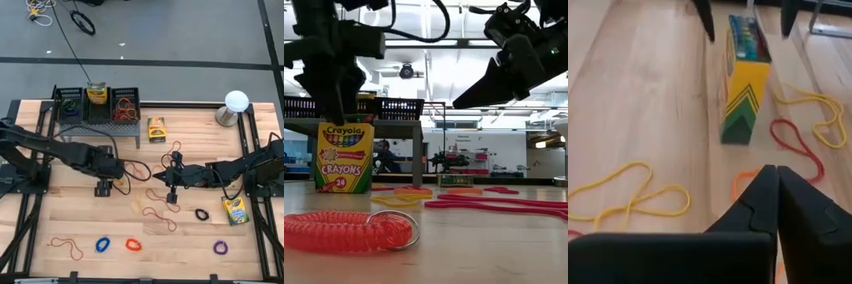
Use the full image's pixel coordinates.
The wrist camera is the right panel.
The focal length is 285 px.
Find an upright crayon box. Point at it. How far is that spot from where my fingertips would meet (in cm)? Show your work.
Where the fingertips would meet: at (780, 176), depth ≈ 10.9 cm
Upright crayon box: at (741, 79), depth ≈ 21.9 cm
Ahead = object depth − fingertip depth = 21.9 − 10.9 = 11.0 cm
Right of the fingertips ≈ -2.0 cm
Down from the fingertips ≈ -5.6 cm
Straight-line distance = √(ahead² + right² + down²) = √(11.0² + (-2.0)² + (-5.6)²) = 12.5 cm
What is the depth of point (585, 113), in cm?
27.1
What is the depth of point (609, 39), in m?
0.36
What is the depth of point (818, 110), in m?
0.34
